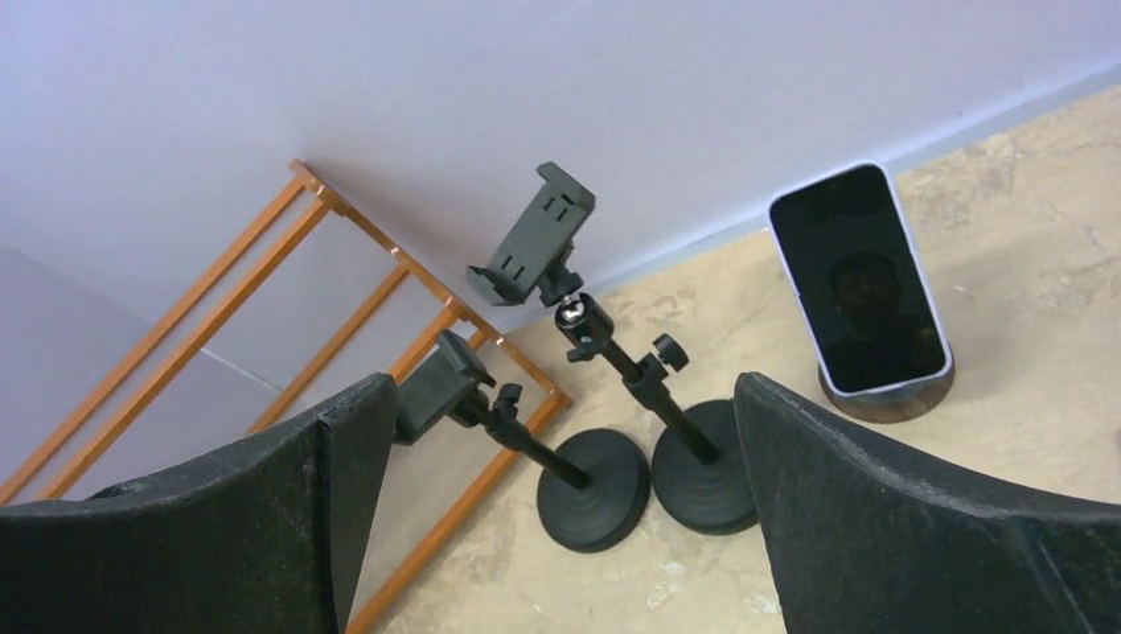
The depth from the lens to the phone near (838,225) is 0.354 meters.
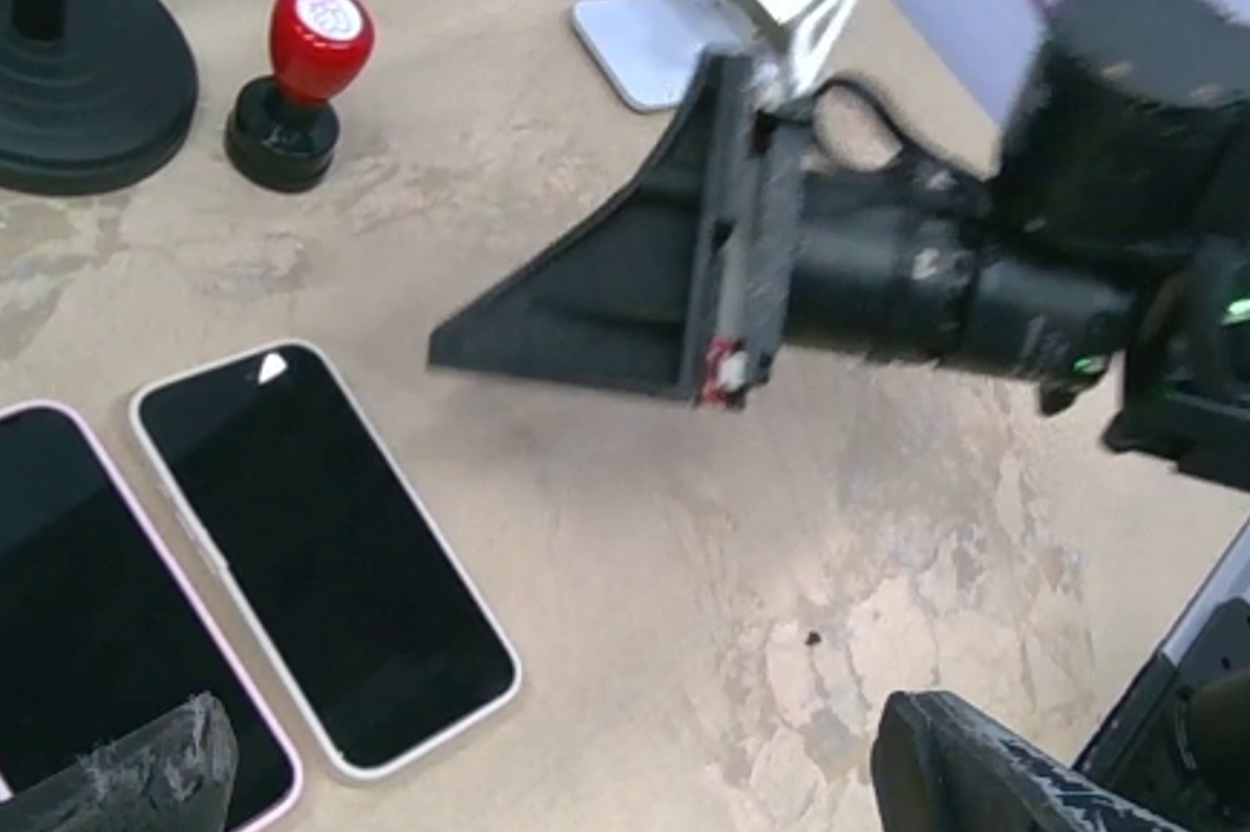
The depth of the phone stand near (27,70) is 0.423 meters.
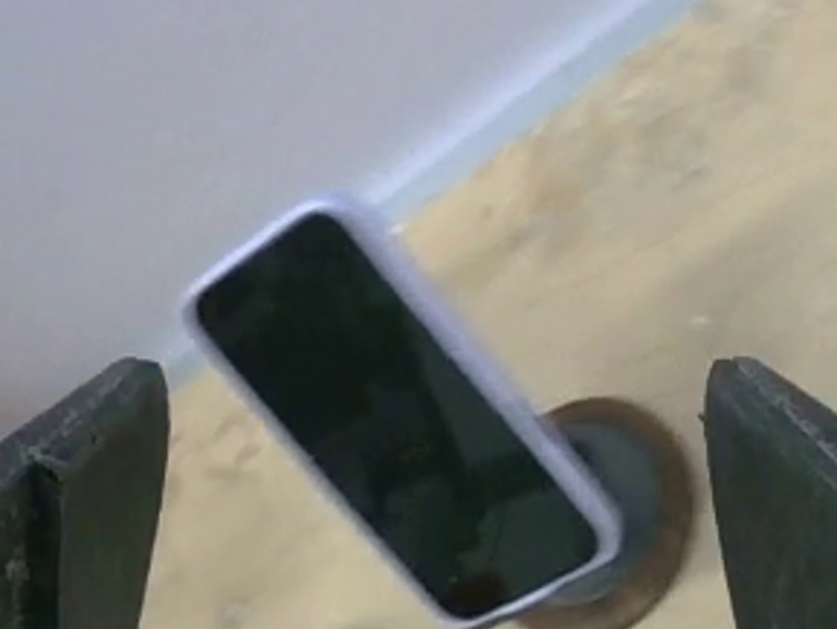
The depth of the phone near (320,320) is 0.388 meters.
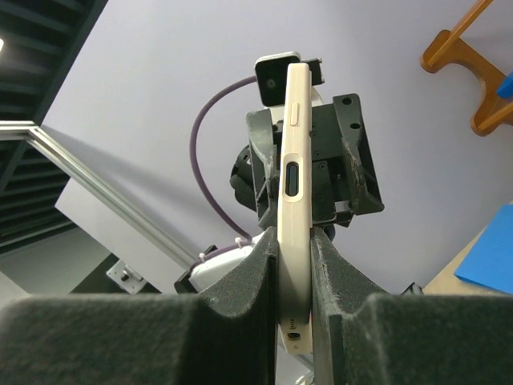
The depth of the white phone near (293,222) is 0.131 meters.
